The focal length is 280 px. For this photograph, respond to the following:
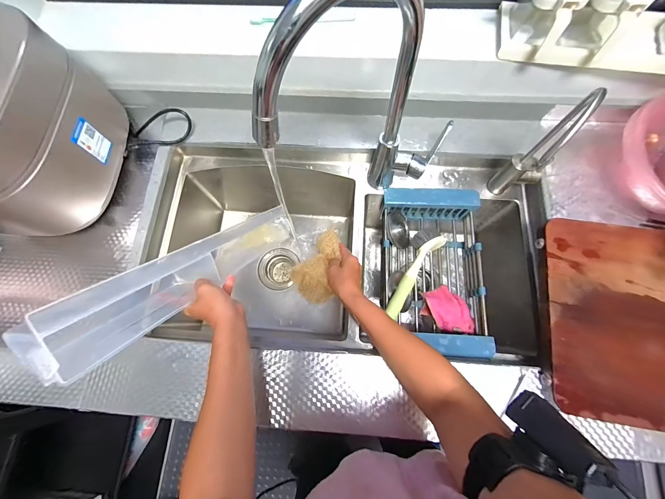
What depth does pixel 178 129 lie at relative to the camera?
60.5 cm

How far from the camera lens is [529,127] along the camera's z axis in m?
0.561

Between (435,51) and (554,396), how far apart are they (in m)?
0.608

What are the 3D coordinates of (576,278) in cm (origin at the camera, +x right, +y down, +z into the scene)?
(40.0, 4.8, 46.1)

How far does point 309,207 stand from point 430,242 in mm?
329

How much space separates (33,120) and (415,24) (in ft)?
1.672

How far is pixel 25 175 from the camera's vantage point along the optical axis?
389mm

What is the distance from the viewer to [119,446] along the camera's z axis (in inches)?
36.44

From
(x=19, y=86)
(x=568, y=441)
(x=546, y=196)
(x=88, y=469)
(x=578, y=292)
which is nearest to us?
(x=568, y=441)

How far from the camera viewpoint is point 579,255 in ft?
1.550

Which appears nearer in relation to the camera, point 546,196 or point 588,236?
point 588,236

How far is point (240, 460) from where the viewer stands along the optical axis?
314mm

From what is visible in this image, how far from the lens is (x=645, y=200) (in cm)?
49.3

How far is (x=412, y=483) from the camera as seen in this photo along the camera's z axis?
0.971 ft

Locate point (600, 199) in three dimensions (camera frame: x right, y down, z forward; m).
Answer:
(0.516, -0.096, 0.542)

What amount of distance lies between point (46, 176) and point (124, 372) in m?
0.653

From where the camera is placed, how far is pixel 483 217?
26.77 inches

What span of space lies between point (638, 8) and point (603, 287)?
39.0 centimetres

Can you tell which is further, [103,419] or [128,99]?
[103,419]

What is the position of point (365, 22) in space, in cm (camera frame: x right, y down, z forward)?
(5.7, -39.9, 49.5)

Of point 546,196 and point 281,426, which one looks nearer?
point 281,426

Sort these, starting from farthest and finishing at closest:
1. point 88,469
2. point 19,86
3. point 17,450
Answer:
point 88,469
point 17,450
point 19,86

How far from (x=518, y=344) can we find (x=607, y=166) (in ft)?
1.311
